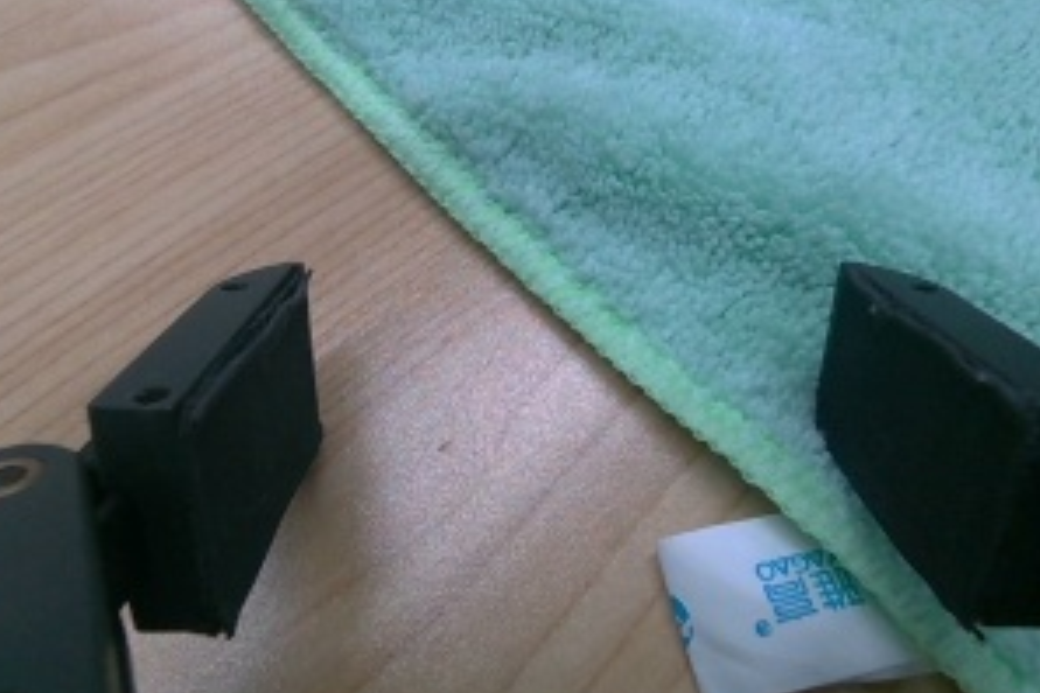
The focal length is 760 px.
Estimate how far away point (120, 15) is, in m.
0.137
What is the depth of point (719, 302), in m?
0.099
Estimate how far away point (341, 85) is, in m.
0.130
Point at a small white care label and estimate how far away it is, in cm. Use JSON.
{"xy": [786, 631], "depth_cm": 9.5}
